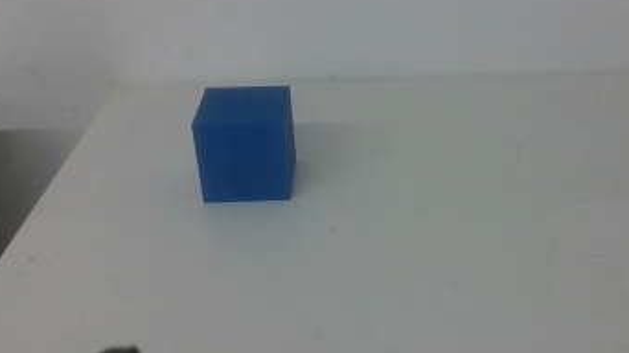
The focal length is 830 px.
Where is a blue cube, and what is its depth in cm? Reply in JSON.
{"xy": [243, 124], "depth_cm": 46.6}
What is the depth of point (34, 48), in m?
0.648
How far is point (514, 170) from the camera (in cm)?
51.9
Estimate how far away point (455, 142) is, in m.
0.556
